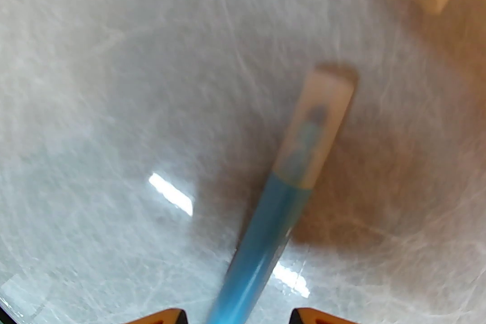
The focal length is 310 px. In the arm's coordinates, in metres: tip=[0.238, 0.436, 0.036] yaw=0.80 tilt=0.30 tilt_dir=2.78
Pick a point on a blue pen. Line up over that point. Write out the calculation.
Blue pen: pixel (264, 238)
Going straight down, the gripper lands at: (242, 283)
Gap right in the image ~ 0.008 m
Gap up in the image ~ 0.019 m
Image right, in the arm's axes = (cos(yaw), sin(yaw)) = (cos(0.80), sin(0.80)) = (0.697, 0.717)
Image up, in the arm's axes = (-sin(yaw), cos(yaw)) = (-0.717, 0.697)
Move = gap right * image right + gap up * image up = 0.008 * (0.697, 0.717) + 0.019 * (-0.717, 0.697) = (-0.008, 0.019) m
New position = tip + move = (0.238, 0.436) + (-0.008, 0.019) = (0.230, 0.455) m
Length of the move = sqrt((-0.008)**2 + 0.019**2) = 0.021 m
Lined up already (within 0.02 m)? 0.021 >= 0.02, so no
